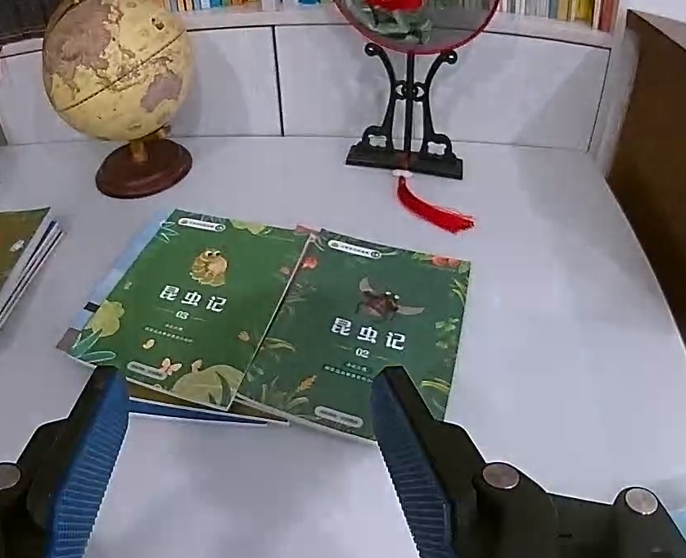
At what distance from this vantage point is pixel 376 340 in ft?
1.464

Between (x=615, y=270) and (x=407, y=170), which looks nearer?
(x=615, y=270)

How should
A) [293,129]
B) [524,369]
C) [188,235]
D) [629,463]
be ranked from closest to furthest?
[629,463] < [524,369] < [188,235] < [293,129]

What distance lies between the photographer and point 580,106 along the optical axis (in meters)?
0.663

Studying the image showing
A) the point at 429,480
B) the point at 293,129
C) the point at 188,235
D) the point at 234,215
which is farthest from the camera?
the point at 293,129

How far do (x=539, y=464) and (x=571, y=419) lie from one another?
0.056m

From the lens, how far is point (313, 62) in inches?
25.43

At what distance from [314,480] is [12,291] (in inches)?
14.78

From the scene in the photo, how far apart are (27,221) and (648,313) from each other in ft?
2.403

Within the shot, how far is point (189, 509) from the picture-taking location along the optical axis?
13.13 inches

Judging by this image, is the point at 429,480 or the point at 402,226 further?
the point at 402,226

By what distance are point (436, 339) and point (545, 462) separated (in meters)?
0.148

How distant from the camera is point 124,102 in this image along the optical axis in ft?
1.618

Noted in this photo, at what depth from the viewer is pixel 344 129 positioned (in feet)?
2.354

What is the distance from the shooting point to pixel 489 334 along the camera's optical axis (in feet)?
1.525

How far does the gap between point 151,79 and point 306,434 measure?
1.319 ft

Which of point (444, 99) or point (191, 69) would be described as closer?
point (191, 69)

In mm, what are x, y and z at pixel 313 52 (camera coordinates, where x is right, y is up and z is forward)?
(-32, 305, 635)

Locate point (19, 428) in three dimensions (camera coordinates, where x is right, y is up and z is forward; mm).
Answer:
(-276, -138, 362)

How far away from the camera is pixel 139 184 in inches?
24.02

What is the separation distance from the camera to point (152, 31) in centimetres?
48.1

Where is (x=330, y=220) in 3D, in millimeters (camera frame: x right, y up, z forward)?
(-14, 68, 583)

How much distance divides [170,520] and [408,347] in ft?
0.798
